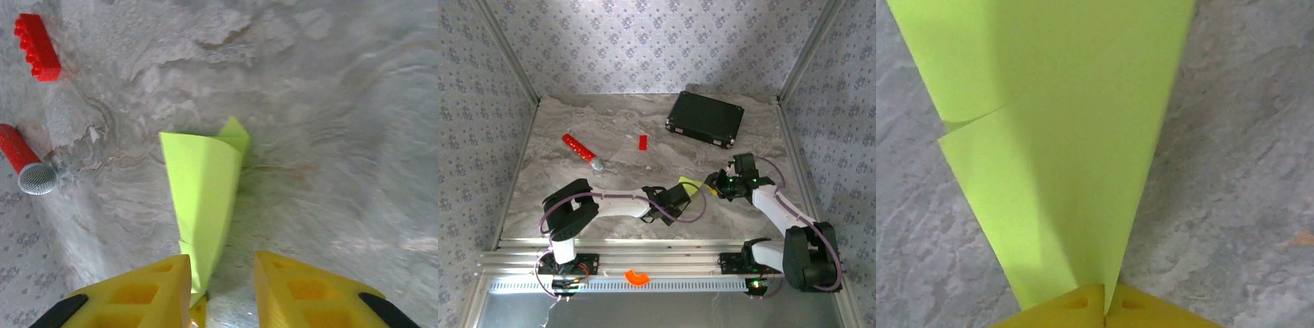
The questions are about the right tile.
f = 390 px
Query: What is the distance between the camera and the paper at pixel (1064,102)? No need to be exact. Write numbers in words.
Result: nine centimetres
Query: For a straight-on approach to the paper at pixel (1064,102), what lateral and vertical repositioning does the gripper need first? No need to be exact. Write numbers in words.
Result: one centimetre to the left, five centimetres up
